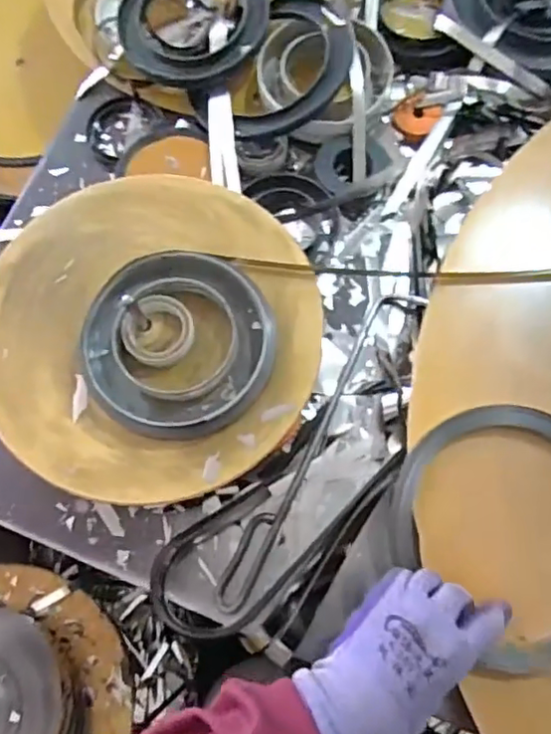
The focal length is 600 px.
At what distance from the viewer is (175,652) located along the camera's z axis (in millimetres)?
1111

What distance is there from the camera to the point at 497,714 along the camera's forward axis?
41.4cm

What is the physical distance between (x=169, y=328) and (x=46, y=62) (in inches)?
20.31

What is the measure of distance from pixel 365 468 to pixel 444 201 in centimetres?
27.2

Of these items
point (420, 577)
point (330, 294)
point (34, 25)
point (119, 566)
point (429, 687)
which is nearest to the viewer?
point (429, 687)

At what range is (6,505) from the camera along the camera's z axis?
509mm

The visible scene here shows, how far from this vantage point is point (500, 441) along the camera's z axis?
466 mm

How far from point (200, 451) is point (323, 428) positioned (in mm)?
117

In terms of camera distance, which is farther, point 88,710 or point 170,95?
point 88,710

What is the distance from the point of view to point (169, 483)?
0.463 m

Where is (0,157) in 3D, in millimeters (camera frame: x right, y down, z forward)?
(-349, -266, 754)

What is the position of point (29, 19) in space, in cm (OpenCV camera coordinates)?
(-32.6, -46.0, 79.2)

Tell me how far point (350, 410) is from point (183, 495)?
16.9 cm

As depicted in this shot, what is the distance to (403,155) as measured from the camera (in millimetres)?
611

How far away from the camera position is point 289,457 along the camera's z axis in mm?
518

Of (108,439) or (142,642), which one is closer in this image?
(108,439)

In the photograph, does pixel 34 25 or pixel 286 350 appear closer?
pixel 286 350

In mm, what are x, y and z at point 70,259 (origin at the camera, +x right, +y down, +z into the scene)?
(-180, -94, 520)

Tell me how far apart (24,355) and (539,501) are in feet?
1.410

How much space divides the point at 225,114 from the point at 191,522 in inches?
15.58

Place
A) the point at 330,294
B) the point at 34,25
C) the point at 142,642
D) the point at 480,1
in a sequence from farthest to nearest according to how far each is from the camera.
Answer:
the point at 142,642 > the point at 34,25 > the point at 480,1 > the point at 330,294

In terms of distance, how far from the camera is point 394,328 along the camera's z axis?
556 millimetres

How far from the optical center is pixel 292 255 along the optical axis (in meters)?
0.529
